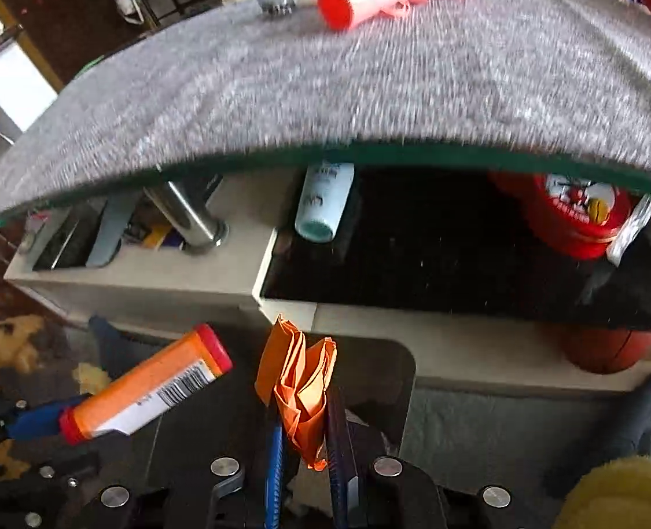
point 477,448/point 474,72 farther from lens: Point 477,448
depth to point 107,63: 18.1 in
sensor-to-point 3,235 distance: 48.6 in
